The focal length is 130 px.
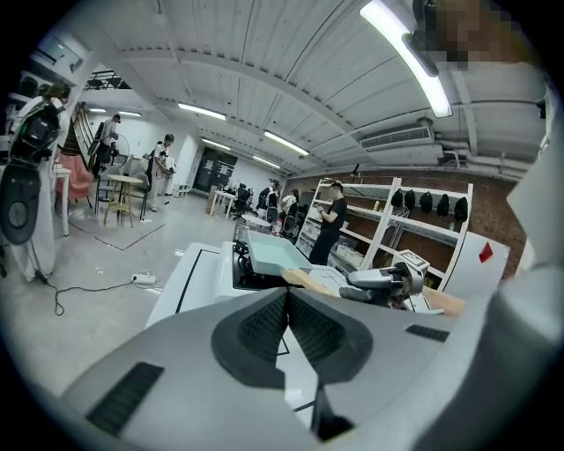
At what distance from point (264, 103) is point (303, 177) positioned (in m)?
3.507

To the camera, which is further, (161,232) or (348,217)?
(348,217)

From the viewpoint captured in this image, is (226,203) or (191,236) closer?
(191,236)

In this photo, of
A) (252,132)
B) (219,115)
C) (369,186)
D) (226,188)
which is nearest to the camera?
(369,186)

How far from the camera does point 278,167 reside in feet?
17.211

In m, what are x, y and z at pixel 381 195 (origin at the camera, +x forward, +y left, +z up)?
(2.161, -1.822, 0.529)

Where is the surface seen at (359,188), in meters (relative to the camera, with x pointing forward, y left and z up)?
(2.336, -1.464, 0.681)

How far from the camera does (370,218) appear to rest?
2.443 metres

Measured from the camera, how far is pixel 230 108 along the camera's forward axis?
102.85 inches

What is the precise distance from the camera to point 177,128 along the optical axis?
329.9 centimetres

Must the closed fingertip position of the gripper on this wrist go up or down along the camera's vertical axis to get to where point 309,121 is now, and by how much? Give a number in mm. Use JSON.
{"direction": "up", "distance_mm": 2284}

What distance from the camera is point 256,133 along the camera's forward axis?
3.450 metres

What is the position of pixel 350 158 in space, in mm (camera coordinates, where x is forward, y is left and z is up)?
(3356, -1880, 1862)

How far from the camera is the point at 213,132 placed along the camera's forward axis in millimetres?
4377

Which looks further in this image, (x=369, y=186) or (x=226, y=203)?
(x=226, y=203)

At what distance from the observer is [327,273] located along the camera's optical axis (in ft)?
2.342

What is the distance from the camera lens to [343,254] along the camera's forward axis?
6.777ft

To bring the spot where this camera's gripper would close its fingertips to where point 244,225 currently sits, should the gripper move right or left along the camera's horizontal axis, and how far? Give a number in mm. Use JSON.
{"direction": "left", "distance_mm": 498}

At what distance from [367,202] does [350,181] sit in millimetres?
889

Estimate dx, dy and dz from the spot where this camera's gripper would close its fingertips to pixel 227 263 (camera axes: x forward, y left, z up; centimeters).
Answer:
(22.0, 15.9, -5.3)

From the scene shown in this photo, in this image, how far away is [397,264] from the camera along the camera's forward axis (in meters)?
0.206

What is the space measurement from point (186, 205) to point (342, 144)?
4.954 m

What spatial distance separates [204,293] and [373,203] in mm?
3141

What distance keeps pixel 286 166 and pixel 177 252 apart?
4942mm

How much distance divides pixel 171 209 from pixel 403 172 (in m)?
5.469

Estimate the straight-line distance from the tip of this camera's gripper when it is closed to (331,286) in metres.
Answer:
0.568

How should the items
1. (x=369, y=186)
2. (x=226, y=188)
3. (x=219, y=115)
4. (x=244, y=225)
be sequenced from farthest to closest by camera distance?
(x=226, y=188)
(x=219, y=115)
(x=369, y=186)
(x=244, y=225)
